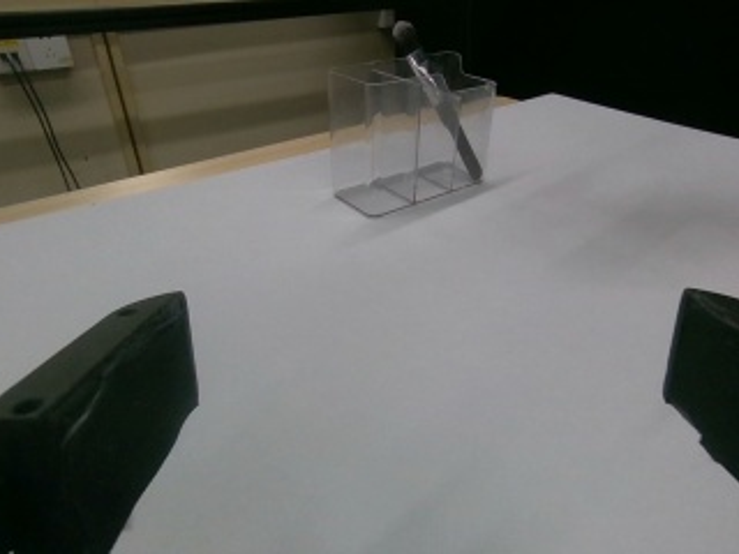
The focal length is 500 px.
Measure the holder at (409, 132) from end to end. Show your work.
Real size ~ 13.2 cm
Endpoints: (331, 144), (489, 123)
Size in the image = sqrt((489 - 331)**2 + (144 - 123)**2) = 159 px
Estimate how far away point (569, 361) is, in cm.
25.6
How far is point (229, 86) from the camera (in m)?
1.49
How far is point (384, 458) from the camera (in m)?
0.21
